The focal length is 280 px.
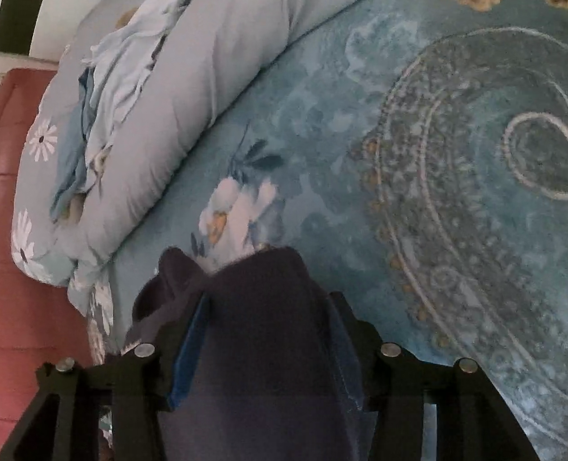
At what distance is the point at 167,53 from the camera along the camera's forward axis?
218mm

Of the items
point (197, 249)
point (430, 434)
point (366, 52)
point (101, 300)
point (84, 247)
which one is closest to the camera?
point (430, 434)

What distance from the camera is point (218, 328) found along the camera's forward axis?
0.123 meters

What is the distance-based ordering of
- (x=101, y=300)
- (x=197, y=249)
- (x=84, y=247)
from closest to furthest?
(x=197, y=249) < (x=84, y=247) < (x=101, y=300)

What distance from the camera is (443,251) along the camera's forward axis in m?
0.102

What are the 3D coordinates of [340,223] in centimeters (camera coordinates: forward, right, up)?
(13.9, 2.9, 0.4)

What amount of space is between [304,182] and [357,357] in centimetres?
10.2

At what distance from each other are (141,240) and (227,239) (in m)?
0.205

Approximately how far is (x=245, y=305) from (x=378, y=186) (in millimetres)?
84

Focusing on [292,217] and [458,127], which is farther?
[292,217]

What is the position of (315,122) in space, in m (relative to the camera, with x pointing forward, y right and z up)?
(0.151, 0.019, 0.062)

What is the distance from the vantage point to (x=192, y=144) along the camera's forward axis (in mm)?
237

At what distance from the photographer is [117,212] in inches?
12.58

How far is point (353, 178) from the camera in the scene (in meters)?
0.134

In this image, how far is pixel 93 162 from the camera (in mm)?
391

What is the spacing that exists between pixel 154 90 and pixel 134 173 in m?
0.097

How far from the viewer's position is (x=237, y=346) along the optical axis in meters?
0.117

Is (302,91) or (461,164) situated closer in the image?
(461,164)

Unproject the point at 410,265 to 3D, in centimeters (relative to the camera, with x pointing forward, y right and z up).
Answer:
(11.2, 5.6, -1.5)

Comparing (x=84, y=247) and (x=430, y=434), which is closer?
(x=430, y=434)

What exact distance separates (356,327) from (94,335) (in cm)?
82.5

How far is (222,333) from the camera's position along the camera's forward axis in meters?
0.121

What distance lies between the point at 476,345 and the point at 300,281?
0.087m
